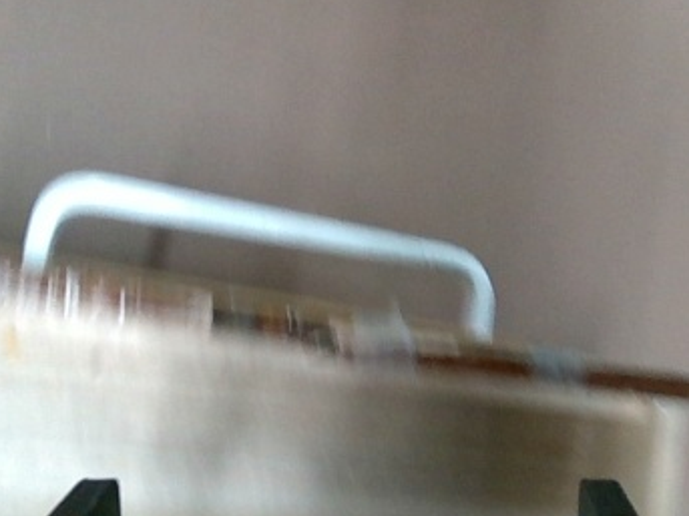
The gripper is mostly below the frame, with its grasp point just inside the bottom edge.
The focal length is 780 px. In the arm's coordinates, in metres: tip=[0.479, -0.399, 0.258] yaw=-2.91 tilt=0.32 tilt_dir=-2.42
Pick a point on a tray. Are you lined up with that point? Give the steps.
Tray: at (256, 438)
Going straight down, the gripper lands at: (258, 374)
Error right in the picture ~ -0.001 m
Error up in the picture ~ -0.027 m
Picture right, in the arm's axes = (cos(yaw), sin(yaw)) = (cos(-2.91), sin(-2.91)) = (-0.973, -0.230)
Picture up, in the arm's axes = (-sin(yaw), cos(yaw)) = (0.230, -0.973)
Move = error right * picture right + error up * picture up = -0.001 * (-0.973, -0.230) + (-0.027) * (0.230, -0.973) = (-0.005, 0.027) m
Target = tip + move = (0.479, -0.399) + (-0.005, 0.027) = (0.474, -0.372) m
Distance to move = sqrt((-0.005)**2 + 0.027**2) = 0.027 m
Lined up (within 0.02 m)? 0.027 >= 0.02, so no
